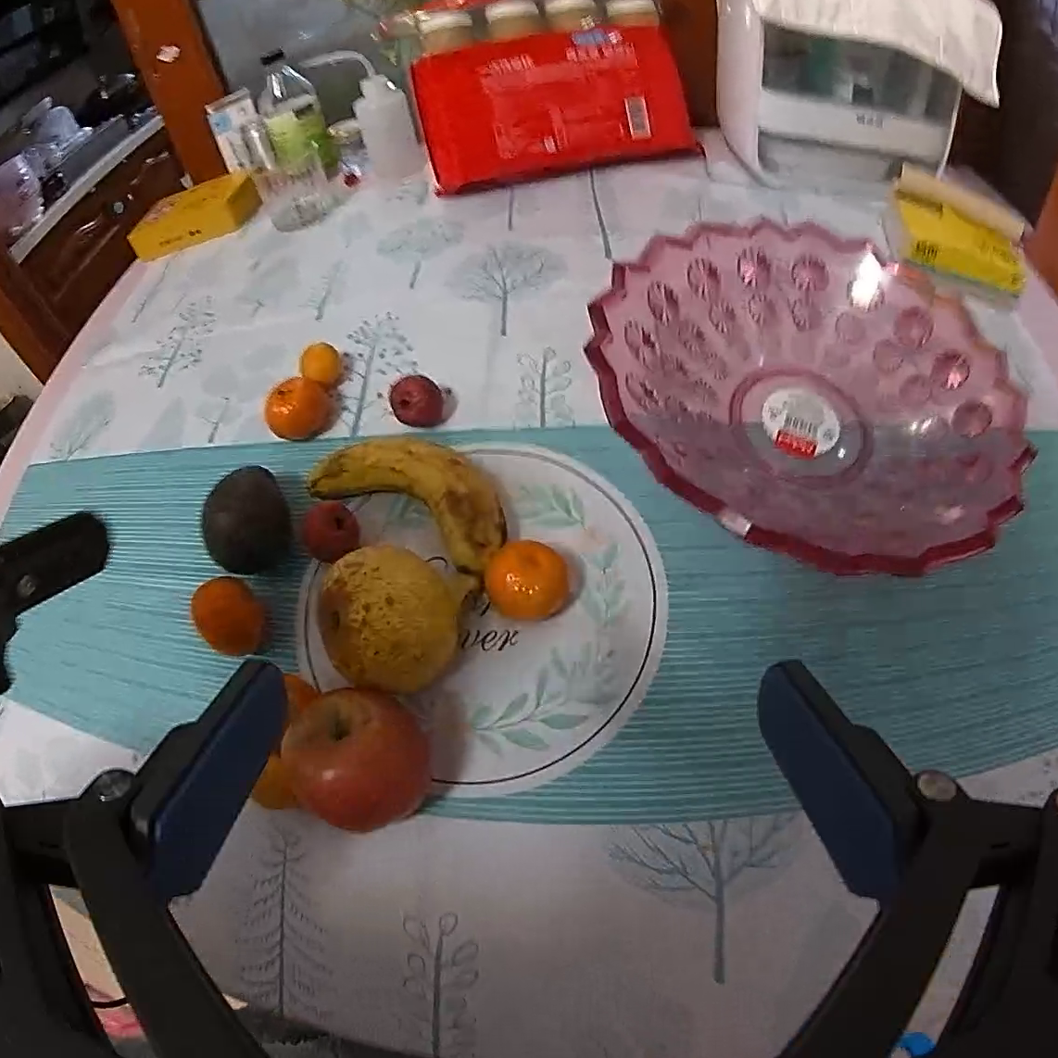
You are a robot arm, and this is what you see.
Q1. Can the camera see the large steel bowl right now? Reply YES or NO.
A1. NO

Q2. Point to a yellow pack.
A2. (957, 241)

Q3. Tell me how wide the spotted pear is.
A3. around 7.0 centimetres

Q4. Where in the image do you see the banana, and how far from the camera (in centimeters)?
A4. (427, 486), 30.7 centimetres

